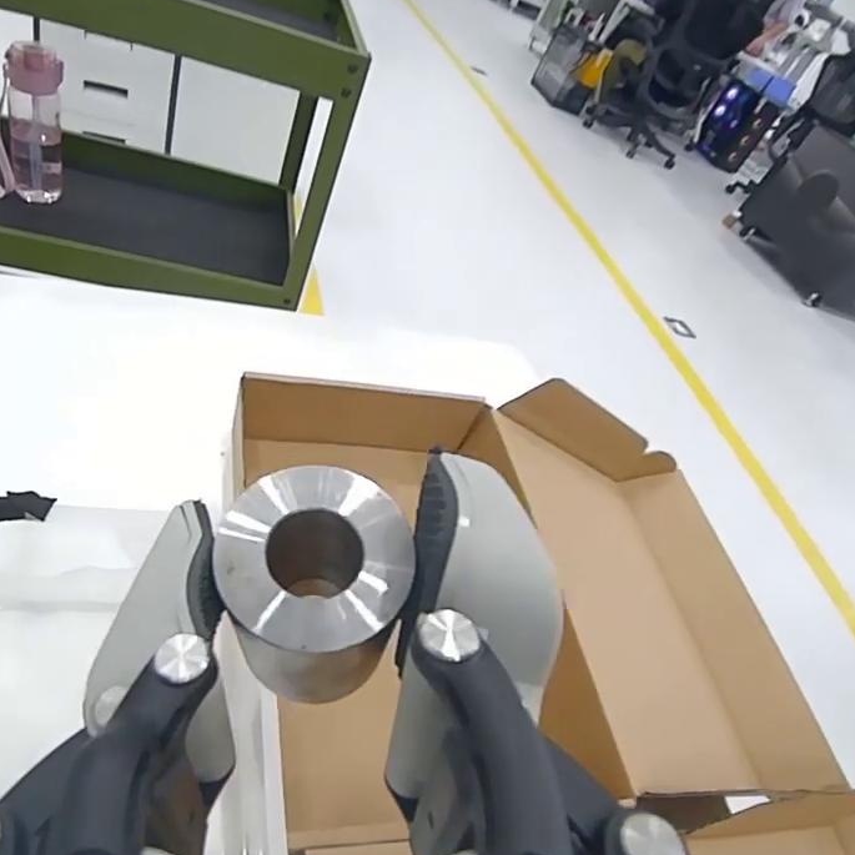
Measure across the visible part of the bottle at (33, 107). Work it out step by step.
Real span ≈ 21.5 cm
Endpoints: (33, 41), (33, 202)
Span in the image = 202 − 41 = 161 px
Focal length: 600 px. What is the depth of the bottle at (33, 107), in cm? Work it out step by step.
Distance = focal length × real span ÷ span in the image = 600 × 21.5 ÷ 161 = 80.1 cm
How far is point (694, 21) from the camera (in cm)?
297.6
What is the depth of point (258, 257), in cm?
97.1
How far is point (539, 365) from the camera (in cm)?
173.9
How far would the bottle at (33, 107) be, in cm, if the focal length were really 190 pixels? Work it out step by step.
Distance = focal length × real span ÷ span in the image = 190 × 21.5 ÷ 161 = 25.4 cm
